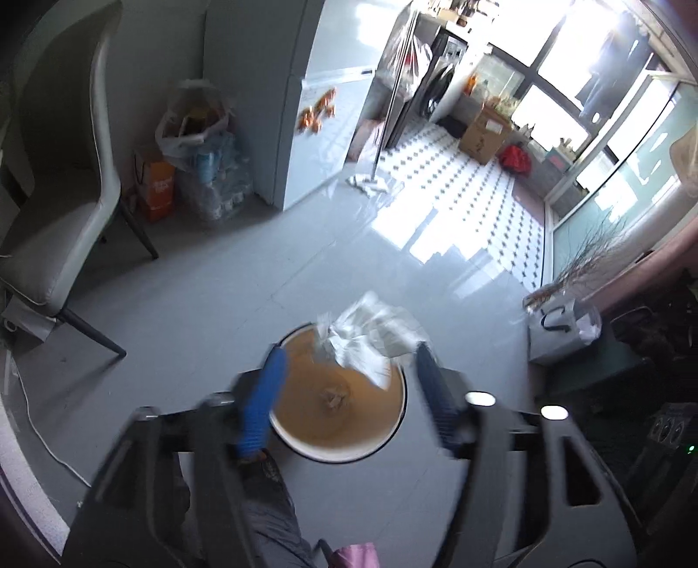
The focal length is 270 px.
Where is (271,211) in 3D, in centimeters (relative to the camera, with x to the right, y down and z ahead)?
(-31.8, -28.3, 105.6)

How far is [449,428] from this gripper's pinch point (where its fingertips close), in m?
0.07

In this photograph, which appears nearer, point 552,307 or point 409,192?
point 552,307

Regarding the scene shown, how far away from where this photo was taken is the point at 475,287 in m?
1.17

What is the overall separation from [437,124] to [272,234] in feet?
6.58

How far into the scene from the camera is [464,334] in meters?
1.02

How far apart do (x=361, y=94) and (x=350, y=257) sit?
671 millimetres

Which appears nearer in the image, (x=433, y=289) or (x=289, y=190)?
(x=289, y=190)

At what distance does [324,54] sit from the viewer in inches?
21.89

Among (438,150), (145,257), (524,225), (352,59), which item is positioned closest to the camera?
(352,59)

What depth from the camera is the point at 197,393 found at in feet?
2.16

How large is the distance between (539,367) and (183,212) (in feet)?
5.88

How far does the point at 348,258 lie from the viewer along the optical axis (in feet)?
3.45

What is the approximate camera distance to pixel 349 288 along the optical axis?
0.98 metres

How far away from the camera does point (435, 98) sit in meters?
1.39

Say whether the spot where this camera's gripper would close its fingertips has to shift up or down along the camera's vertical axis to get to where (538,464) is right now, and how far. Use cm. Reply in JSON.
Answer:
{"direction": "down", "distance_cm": 1.8}

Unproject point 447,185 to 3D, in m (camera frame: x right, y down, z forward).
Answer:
(0.624, -0.598, 1.543)

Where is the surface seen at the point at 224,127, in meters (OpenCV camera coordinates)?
(-0.433, -0.529, 0.752)

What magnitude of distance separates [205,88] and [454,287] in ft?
4.28

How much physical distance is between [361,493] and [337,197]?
3.867 feet

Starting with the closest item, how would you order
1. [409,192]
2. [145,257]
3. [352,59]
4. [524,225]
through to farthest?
1. [352,59]
2. [145,257]
3. [409,192]
4. [524,225]

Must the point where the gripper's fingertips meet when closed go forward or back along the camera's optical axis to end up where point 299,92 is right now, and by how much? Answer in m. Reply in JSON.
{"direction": "forward", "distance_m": 0.487}

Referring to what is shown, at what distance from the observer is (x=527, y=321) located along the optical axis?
117.0 cm

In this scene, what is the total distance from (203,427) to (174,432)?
0.01 meters

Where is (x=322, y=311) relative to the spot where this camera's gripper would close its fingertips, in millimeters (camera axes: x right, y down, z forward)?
(-88, 71, 780)

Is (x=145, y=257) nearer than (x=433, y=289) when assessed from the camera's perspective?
Yes

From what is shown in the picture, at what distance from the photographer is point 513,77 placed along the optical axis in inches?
63.15
